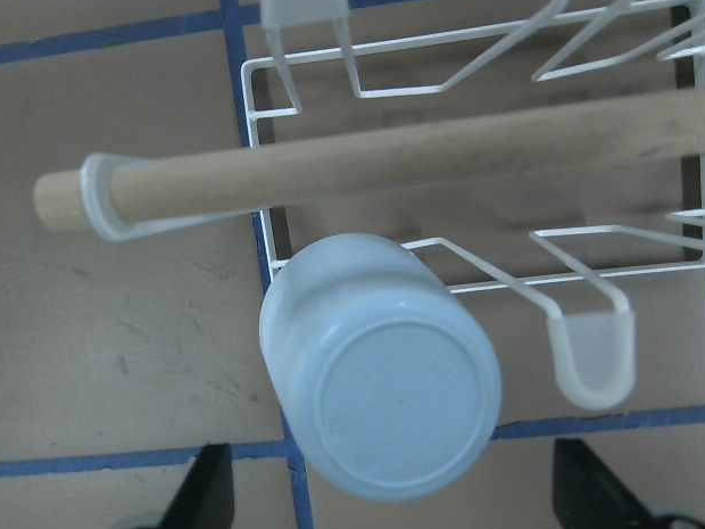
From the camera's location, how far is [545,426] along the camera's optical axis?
29.1cm

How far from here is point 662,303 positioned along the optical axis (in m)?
0.28

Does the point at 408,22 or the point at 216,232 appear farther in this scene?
the point at 216,232

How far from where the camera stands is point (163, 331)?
11.85 inches

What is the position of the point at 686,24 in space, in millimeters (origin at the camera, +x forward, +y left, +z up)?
(257, -166, 119)

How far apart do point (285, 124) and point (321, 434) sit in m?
0.19

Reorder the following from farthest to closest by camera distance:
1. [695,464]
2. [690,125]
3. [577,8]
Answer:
[695,464]
[577,8]
[690,125]

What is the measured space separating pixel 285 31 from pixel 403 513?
0.28 meters

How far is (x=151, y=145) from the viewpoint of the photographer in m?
0.29

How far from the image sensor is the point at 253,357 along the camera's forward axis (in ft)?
0.98

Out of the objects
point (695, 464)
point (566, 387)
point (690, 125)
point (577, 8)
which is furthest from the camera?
point (695, 464)

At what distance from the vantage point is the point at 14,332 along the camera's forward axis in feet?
1.01

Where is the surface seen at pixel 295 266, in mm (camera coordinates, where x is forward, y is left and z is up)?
(190, 21, -1)

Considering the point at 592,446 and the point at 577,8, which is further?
the point at 592,446

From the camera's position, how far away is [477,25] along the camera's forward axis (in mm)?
264

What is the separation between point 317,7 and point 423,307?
0.253 feet

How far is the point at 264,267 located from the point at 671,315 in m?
0.22

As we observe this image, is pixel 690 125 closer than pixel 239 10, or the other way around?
pixel 690 125

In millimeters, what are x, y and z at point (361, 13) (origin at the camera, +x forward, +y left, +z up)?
(267, -4, 129)

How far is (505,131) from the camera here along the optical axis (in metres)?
0.11

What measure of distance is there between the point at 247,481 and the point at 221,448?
0.617ft

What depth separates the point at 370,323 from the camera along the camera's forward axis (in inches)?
5.21

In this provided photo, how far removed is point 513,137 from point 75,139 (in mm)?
264
